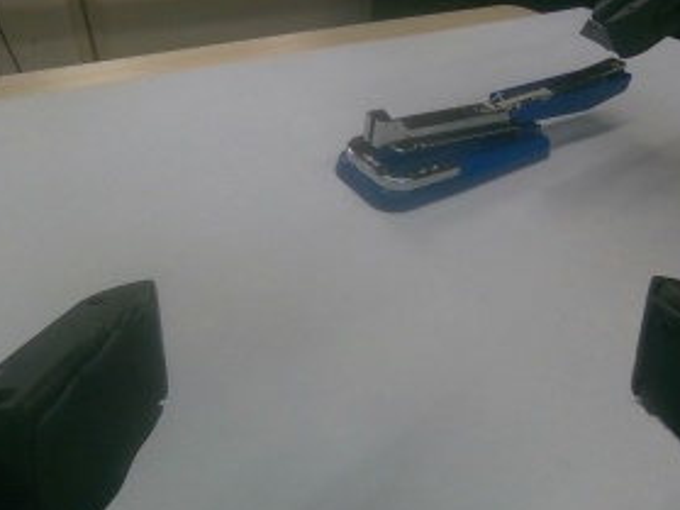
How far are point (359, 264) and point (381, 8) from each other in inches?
57.15

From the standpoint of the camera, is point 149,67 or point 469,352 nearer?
point 469,352

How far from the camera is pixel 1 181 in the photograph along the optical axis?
277 millimetres

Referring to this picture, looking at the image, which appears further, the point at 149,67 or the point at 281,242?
the point at 149,67

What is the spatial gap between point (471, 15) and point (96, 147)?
49.4cm

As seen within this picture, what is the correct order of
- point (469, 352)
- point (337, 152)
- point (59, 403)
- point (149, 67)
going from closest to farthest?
point (59, 403) < point (469, 352) < point (337, 152) < point (149, 67)

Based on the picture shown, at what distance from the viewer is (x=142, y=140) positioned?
0.317 meters

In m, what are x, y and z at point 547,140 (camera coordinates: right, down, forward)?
(0.129, -0.071, 0.329)

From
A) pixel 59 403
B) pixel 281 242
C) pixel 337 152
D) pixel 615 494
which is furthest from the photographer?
pixel 337 152

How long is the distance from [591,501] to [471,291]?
0.096 m

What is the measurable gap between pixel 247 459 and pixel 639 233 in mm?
230

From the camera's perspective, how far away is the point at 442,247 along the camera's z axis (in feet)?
0.841

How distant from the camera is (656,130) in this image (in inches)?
14.73

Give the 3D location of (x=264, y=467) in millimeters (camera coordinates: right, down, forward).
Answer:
(-24, 67, 166)

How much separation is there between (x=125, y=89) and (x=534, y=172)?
0.910 ft

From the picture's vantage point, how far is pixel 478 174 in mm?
297

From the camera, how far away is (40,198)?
26.8 cm

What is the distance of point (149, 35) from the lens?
4.733 feet

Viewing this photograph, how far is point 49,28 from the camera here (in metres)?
1.288

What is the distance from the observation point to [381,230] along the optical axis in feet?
0.866

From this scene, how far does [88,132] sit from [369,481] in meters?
0.266

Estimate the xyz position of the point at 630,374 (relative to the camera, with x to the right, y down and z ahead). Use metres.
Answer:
(0.113, 0.047, 0.202)

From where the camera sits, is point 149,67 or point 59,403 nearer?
point 59,403
